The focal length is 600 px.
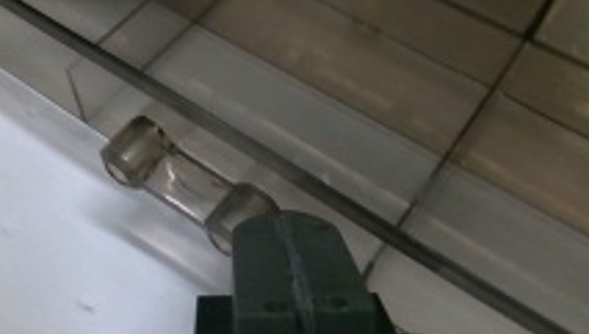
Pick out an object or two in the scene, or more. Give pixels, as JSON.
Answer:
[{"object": "clear drawer handle", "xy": [178, 178]}]

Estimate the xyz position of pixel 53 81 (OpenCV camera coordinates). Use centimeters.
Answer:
(-5.7, -2.0, 14.0)

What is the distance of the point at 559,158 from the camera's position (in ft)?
0.440

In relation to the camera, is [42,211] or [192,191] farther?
[42,211]

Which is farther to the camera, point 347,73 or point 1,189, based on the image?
point 347,73

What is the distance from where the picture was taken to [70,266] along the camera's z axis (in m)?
0.116

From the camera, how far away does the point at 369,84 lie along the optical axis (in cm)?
15.6

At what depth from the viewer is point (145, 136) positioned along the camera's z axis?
9.6 cm

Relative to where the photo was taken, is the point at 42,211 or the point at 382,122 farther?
the point at 382,122

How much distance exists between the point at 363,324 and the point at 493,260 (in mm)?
57

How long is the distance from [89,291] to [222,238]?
1.31 inches

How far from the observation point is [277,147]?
0.141m

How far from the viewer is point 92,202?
0.411ft

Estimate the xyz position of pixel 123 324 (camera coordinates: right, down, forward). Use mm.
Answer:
(-33, 30, 111)

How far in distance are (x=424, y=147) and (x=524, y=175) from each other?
0.85 inches

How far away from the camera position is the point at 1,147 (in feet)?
0.429

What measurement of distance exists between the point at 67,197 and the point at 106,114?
2.0cm

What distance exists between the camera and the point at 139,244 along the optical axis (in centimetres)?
12.1
